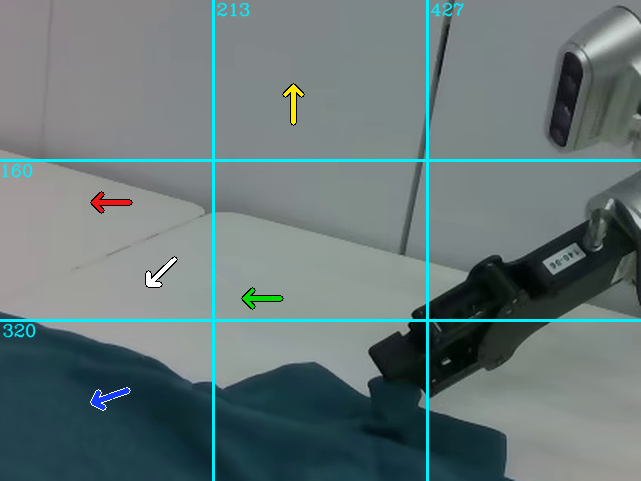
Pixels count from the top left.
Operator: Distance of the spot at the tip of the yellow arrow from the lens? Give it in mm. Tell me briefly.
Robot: Depth: 847 millimeters.
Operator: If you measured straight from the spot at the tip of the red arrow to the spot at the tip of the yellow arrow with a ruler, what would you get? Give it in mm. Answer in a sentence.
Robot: I get 209 millimeters.
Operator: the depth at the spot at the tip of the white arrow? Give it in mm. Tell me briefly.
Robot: Looks like 675 millimeters.
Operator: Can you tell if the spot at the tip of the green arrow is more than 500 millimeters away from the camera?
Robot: Yes
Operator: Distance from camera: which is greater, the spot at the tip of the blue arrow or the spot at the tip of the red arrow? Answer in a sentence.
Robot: The spot at the tip of the red arrow lies farther out.
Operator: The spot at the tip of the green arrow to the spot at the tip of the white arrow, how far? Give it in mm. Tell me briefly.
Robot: roughly 70 millimeters
